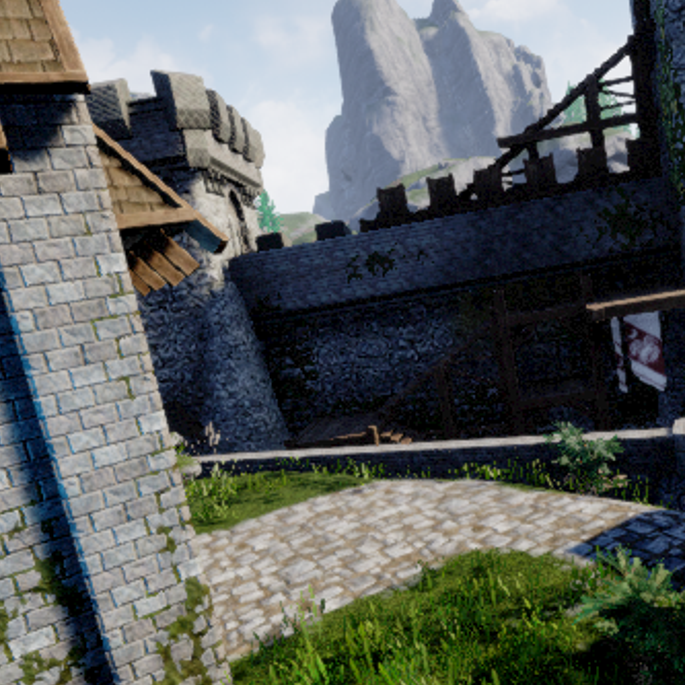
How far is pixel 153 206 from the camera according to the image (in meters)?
6.84

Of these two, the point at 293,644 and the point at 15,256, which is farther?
the point at 293,644

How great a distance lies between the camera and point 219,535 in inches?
457

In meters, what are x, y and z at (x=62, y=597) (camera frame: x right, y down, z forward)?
(-2.50, 2.35, 6.33)

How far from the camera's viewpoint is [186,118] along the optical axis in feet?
83.8

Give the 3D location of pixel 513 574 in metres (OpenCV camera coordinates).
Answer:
(2.16, 2.93, 7.90)

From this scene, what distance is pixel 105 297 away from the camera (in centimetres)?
628

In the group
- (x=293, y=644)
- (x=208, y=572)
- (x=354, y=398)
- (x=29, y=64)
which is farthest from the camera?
(x=354, y=398)

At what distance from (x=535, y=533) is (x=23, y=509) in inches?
244

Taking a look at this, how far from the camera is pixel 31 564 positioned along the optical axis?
6.23m

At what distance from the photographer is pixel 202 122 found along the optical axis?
2601 centimetres

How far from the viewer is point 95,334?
6245mm

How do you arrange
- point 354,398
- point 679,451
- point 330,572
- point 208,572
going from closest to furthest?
point 330,572
point 208,572
point 679,451
point 354,398

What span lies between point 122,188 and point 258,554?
6.04 metres

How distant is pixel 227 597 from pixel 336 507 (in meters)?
3.09

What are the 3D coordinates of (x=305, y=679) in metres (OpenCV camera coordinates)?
(-0.33, 3.24, 6.24)

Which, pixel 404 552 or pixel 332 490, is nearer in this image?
pixel 404 552

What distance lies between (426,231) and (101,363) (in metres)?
21.0

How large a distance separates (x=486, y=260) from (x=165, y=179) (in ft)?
41.2

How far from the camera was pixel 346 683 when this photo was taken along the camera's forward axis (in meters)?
6.42

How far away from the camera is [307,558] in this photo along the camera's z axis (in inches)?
387

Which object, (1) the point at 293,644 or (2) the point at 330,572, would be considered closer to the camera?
(1) the point at 293,644

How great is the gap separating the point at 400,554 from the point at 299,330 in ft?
64.6
